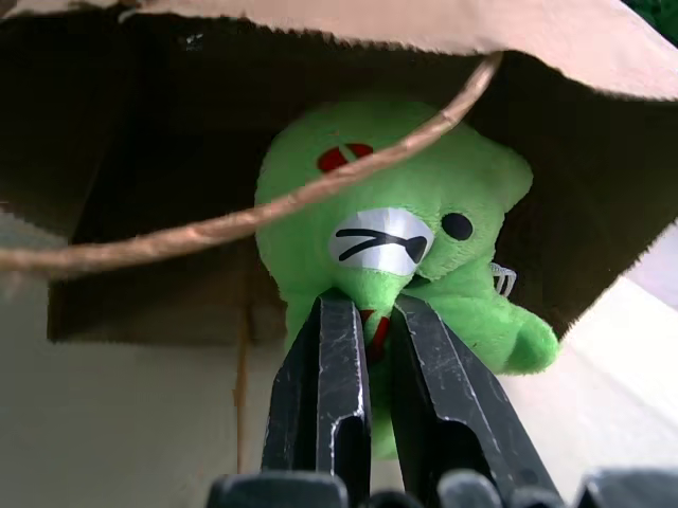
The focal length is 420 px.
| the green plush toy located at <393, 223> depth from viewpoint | 86 millimeters. |
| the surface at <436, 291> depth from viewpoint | 99 millimeters. |
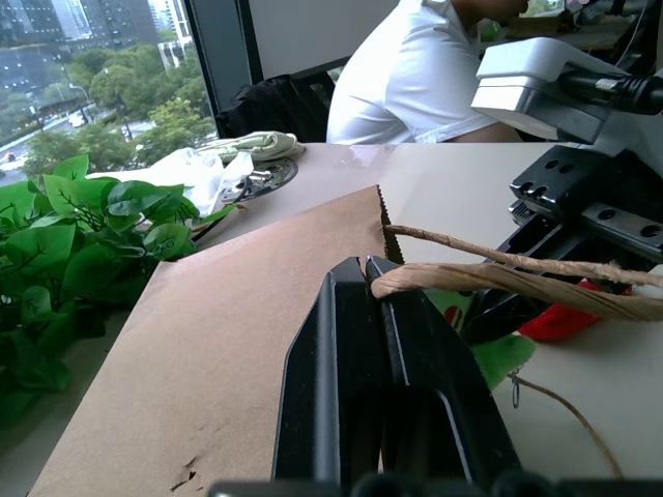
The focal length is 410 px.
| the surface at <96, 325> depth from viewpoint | 368 millimeters. |
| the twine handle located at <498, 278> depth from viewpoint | 73 millimeters. |
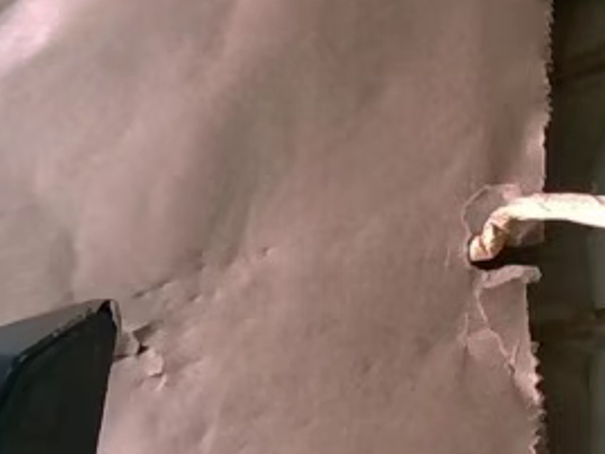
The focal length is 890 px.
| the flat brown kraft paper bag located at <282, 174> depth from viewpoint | 174 millimeters. |
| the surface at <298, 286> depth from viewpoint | 157 millimeters. |
